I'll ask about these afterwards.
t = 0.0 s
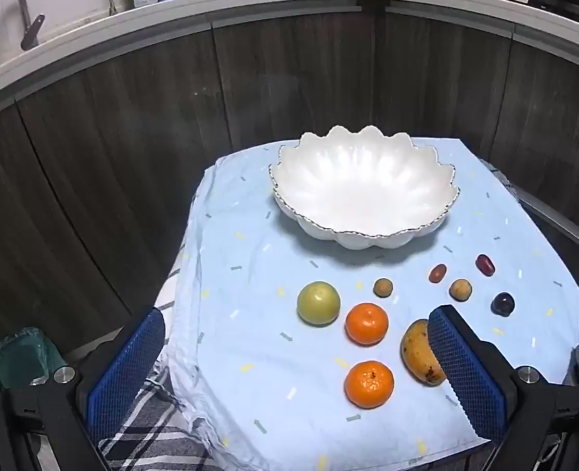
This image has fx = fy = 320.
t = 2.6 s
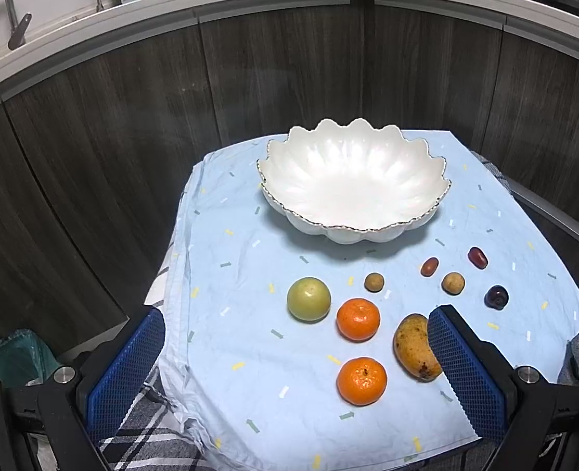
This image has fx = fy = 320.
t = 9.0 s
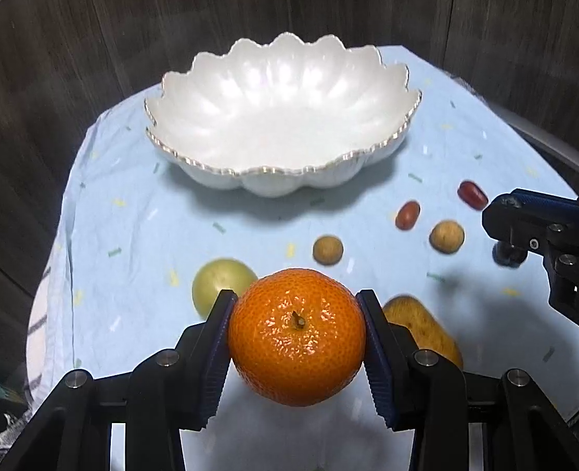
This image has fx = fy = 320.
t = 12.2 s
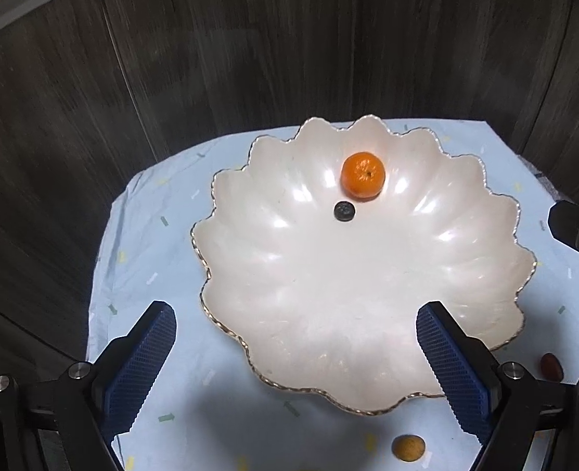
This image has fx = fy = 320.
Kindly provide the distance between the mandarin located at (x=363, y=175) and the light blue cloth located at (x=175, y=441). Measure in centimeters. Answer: about 30 centimeters
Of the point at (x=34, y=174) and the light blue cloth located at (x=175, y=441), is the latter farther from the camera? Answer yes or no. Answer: no
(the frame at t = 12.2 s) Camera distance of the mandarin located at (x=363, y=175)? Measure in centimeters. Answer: about 31 centimeters
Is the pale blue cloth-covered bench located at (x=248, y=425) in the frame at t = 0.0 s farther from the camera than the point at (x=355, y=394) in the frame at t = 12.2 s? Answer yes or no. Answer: yes
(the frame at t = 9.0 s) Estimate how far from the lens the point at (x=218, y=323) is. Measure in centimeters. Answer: about 9 centimeters
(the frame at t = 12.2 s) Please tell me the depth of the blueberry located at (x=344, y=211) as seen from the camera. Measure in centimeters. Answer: about 31 centimeters
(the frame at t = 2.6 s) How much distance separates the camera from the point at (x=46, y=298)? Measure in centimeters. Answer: about 60 centimeters
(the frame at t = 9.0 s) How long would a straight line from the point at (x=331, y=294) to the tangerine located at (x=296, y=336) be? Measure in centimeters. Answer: about 2 centimeters
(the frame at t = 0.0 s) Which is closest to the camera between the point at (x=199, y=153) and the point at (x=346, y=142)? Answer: the point at (x=346, y=142)
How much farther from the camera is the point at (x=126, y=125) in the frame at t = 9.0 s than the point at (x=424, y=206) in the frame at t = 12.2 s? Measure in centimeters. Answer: 7 centimeters
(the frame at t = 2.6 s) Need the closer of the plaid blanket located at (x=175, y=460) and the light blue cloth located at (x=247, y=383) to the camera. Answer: the plaid blanket
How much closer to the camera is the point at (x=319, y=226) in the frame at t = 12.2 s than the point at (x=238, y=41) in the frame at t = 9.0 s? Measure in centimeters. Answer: 5 centimeters
